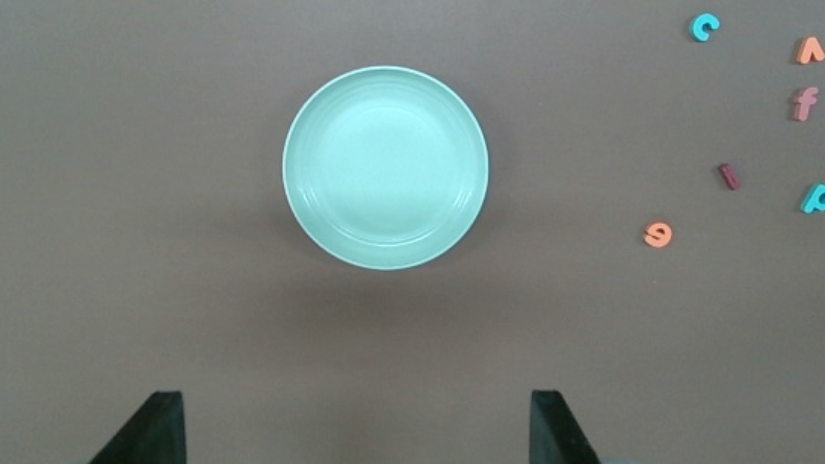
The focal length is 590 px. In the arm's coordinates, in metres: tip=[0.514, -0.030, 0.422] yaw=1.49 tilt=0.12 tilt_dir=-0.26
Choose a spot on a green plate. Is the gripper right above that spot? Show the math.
Green plate: pixel (386, 156)
Spot straight below the gripper: (394, 155)
Error right in the image ≈ -0.008 m
Error up in the image ≈ -0.001 m
Image right, in the arm's axes = (cos(yaw), sin(yaw)) = (cos(1.49), sin(1.49)) = (0.081, 0.997)
Image up, in the arm's axes = (-sin(yaw), cos(yaw)) = (-0.997, 0.081)
Move = error right · image right + error up · image up = -0.008 · (0.081, 0.997) + (-0.001) · (-0.997, 0.081) = (0.000, -0.008) m
Goal = tip + move = (0.514, -0.030) + (0.000, -0.008) = (0.514, -0.038) m
Length of the move = √(0.000² + (-0.008)²) = 0.008 m
Lined up (within 0.02 m)? 0.008 < 0.02, so yes
